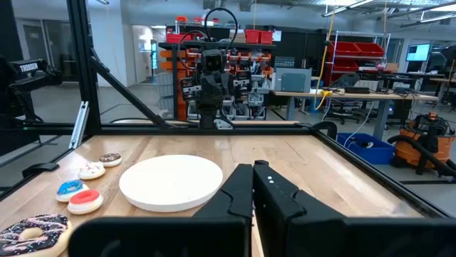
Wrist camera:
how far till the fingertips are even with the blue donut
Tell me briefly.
Something like 252 mm.

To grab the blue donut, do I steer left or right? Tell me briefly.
The blue donut? left.

